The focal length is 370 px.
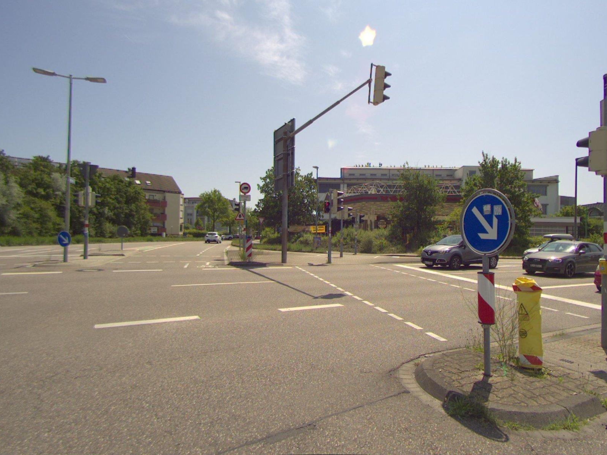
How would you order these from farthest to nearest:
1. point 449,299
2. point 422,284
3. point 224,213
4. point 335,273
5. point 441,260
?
point 224,213 → point 441,260 → point 335,273 → point 422,284 → point 449,299

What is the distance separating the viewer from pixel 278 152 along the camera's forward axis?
1864cm

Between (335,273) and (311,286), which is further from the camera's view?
(335,273)

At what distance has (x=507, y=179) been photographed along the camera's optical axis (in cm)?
3504

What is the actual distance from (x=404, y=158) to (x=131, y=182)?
50239 millimetres

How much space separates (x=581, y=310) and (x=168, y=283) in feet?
30.8

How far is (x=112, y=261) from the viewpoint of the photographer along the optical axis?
14674 mm

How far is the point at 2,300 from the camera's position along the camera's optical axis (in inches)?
288

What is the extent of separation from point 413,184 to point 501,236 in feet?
107

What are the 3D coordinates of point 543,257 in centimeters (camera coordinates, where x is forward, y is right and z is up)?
(1460, 979, -117)

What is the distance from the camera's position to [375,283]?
10536mm

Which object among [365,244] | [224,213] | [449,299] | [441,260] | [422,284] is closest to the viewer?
[449,299]

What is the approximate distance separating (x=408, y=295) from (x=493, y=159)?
1269 inches

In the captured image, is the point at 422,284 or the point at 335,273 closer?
the point at 422,284

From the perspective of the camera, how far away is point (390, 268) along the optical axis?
588 inches

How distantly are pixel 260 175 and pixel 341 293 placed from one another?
3813cm

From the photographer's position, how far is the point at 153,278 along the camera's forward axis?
10.7 metres

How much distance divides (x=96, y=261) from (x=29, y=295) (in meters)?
6.97

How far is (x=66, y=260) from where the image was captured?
14.1 m

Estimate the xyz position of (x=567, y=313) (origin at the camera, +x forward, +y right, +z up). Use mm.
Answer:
(6966, 5157, -1622)

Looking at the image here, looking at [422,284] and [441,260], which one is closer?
[422,284]

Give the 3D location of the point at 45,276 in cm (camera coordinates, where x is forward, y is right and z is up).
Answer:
(1038, -682, -125)

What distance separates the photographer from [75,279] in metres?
10.1
